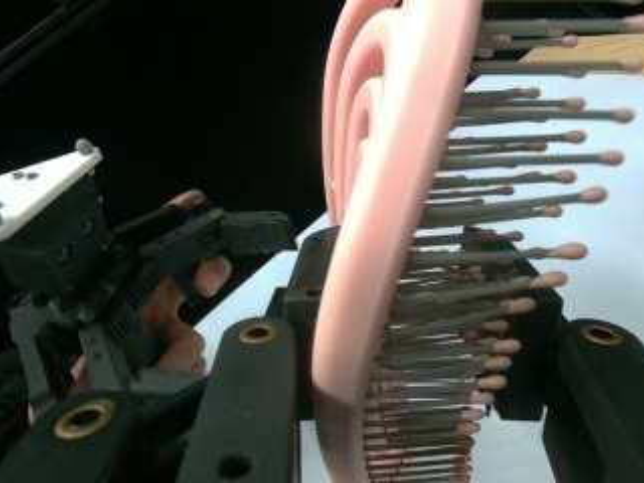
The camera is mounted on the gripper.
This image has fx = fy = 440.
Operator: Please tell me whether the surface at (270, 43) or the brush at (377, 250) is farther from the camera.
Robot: The surface at (270, 43)
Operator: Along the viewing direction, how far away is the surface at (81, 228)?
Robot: Roughly 0.205 m
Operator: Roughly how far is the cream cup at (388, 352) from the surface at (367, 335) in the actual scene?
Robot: Cream cup not found
